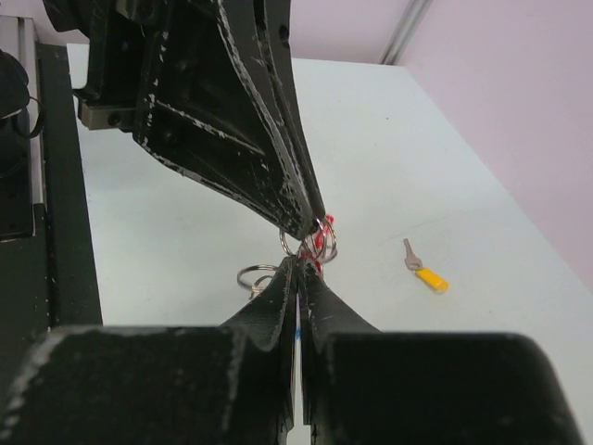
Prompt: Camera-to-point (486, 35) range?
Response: 67.3cm

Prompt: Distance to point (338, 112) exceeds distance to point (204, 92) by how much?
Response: 51.8cm

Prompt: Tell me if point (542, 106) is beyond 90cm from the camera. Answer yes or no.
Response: no

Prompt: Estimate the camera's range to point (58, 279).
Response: 35.7cm

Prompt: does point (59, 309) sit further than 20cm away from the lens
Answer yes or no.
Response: yes

